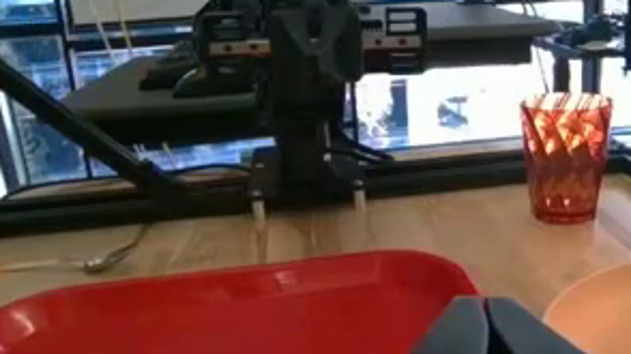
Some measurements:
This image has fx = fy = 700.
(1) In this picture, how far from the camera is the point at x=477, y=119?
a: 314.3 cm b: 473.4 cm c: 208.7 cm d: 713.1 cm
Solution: a
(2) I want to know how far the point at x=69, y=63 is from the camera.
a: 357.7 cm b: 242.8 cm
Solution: a
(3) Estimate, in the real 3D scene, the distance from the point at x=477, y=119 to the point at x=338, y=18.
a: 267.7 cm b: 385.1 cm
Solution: a
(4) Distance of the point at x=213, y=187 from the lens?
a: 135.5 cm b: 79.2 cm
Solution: b
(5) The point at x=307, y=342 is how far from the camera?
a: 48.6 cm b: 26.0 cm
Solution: a
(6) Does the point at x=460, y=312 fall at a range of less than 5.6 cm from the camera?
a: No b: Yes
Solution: a
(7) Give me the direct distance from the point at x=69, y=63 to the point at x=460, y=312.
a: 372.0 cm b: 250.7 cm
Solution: a
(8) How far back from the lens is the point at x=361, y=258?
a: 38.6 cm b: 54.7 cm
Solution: b
